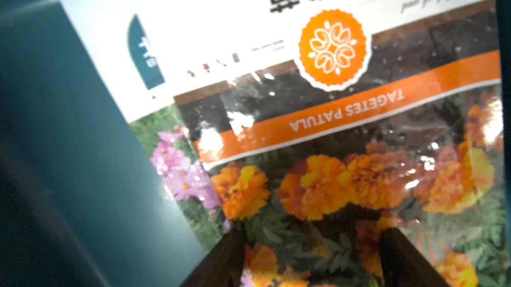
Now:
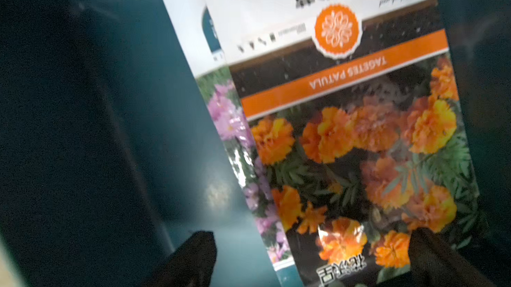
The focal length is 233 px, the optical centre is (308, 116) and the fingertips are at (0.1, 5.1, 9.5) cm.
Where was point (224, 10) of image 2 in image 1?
[161, 14]
